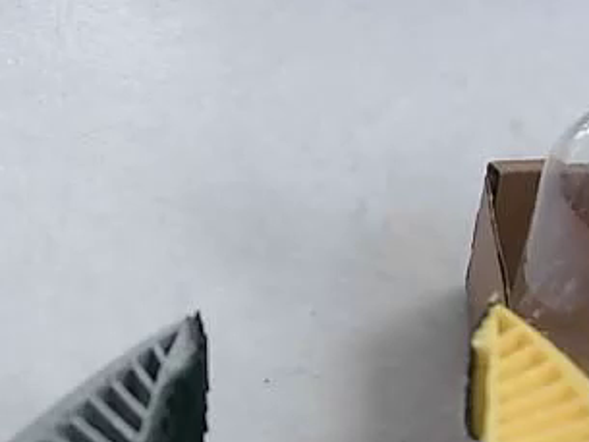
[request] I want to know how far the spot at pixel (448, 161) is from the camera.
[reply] about 30.4 centimetres
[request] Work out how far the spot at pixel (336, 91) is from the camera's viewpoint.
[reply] about 32.8 centimetres
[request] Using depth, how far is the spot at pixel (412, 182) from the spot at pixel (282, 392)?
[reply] about 9.1 centimetres
